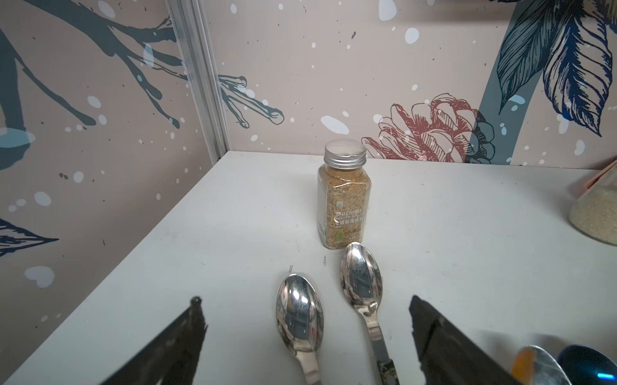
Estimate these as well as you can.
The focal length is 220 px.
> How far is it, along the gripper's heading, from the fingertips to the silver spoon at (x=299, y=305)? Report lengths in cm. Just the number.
5.8
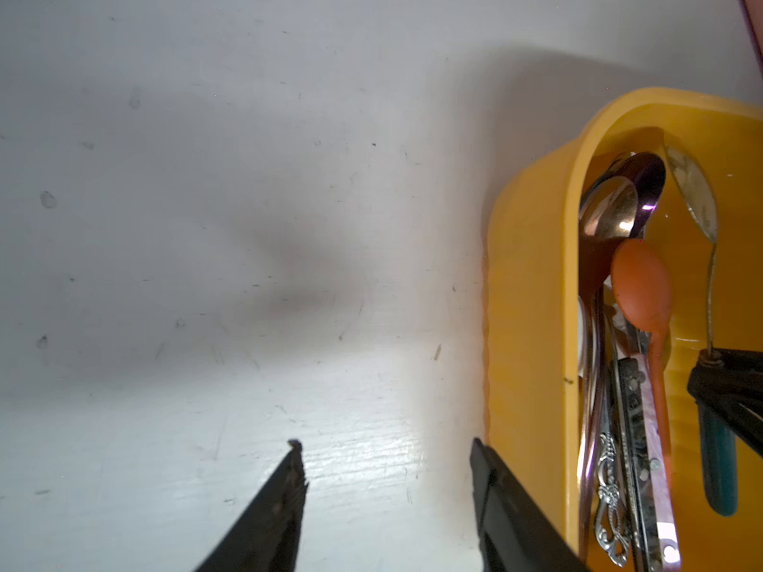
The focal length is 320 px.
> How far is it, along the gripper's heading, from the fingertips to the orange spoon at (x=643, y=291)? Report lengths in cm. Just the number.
7.7
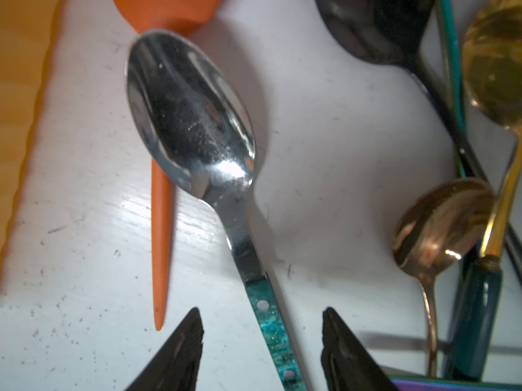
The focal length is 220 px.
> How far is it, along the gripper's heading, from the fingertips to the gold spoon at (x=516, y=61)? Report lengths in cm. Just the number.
2.1
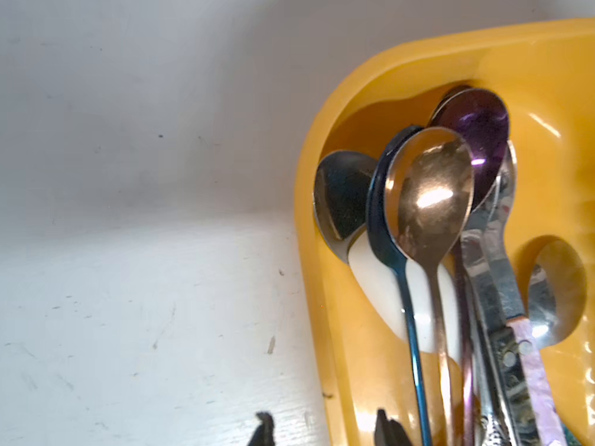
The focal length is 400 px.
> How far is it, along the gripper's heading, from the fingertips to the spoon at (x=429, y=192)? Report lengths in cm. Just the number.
8.4
